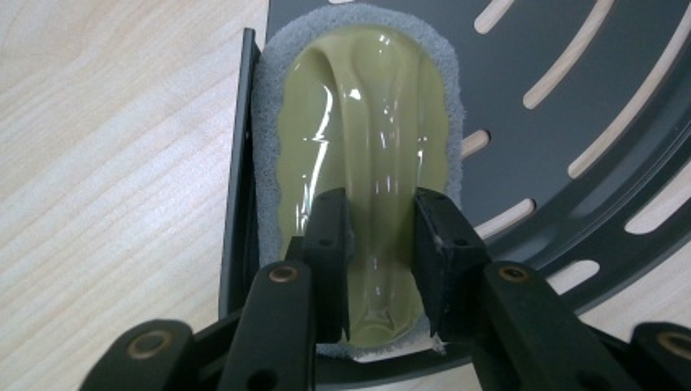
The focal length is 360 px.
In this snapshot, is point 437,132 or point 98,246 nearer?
point 437,132

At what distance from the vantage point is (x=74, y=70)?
5.69 inches

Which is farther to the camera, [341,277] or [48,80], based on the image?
[48,80]

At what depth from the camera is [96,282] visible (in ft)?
0.514

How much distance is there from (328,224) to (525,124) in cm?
12.5

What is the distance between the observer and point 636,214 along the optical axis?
16.3 cm

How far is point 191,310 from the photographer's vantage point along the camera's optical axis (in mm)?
162

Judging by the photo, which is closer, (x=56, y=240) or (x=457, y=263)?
(x=457, y=263)

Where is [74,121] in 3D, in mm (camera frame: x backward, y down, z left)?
(-147, -31, 114)

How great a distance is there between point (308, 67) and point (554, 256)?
0.148 metres

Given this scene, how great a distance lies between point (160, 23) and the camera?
14.5 cm

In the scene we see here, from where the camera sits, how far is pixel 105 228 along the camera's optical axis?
154mm

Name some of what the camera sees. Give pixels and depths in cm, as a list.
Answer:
- sponge [359, 163]: 9.5 cm

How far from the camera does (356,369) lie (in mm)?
125

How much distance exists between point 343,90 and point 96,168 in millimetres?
121

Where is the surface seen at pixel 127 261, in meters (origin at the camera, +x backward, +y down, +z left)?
(-0.157, 0.029, 0.097)

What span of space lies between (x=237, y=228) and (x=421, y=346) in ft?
0.264

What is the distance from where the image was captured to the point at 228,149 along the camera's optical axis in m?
0.154
